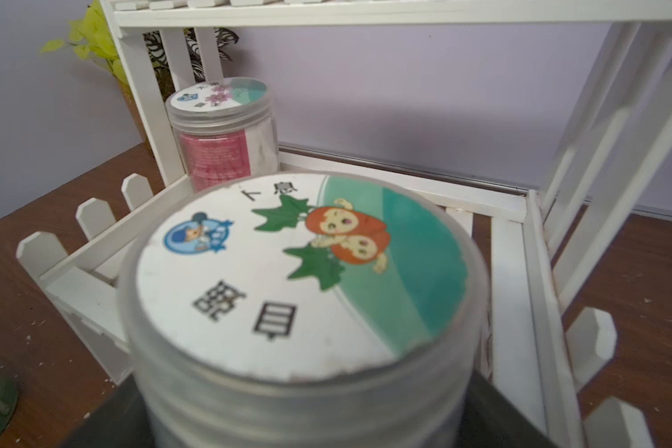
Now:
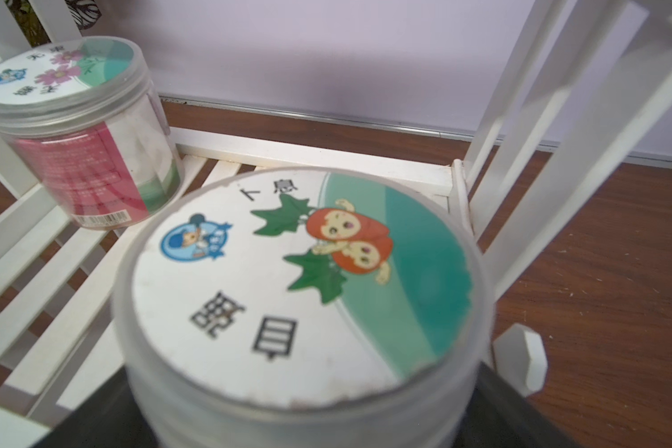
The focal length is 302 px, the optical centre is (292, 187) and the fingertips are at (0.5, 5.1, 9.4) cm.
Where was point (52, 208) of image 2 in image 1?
[188, 195]
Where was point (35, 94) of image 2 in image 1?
[207, 106]
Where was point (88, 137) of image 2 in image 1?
[232, 139]
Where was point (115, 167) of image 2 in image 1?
[243, 165]
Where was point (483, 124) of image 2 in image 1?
[557, 154]
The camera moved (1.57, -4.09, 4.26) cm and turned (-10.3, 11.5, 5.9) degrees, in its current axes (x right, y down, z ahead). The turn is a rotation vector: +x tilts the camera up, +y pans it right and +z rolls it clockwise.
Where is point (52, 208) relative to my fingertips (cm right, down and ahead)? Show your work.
Same point in image 1: (188, 195)
Lens distortion: small
Without the rotation = (188, 195) rotated by (10.3, -11.5, -5.9) degrees = (111, 154)
Disparity in x = 111 - 52 = 59 px
Pixels from centre = 111 - 292 = -181 px
Depth = (focal length · move right - pixels from centre · move ahead) / disparity = (302 · 1.57 - (-181) · 4.26) / 59 = (474.14 - (-771.06)) / 59 = 1245.2 / 59 = 21.1 cm
Right of the camera ≈ -17.0 cm
Down from the camera ≈ 1.3 cm
Offset = (right, down, depth) - fingertips = (-17.0, 1.3, 21.1) - (0.5, 5.1, 9.4) = (-17.5, -3.8, 11.7) cm
Between the fingers? no
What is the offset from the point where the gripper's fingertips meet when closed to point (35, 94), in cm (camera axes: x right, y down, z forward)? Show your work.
Same point in image 1: (207, 106)
Lens distortion: small
Without the rotation = (207, 106) rotated by (10.3, -11.5, -5.9) degrees = (115, 48)
Disparity in x = 115 - 35 = 80 px
Pixels from centre = 115 - 292 = -177 px
Depth = (focal length · move right - pixels from centre · move ahead) / disparity = (302 · 1.57 - (-177) · 4.26) / 80 = (474.14 - (-754.02)) / 80 = 1228.16 / 80 = 15.4 cm
Right of the camera ≈ -13.3 cm
Down from the camera ≈ -4.5 cm
Offset = (right, down, depth) - fingertips = (-13.3, -4.5, 15.4) - (0.5, 5.1, 9.4) = (-13.8, -9.6, 6.0) cm
Between the fingers? no
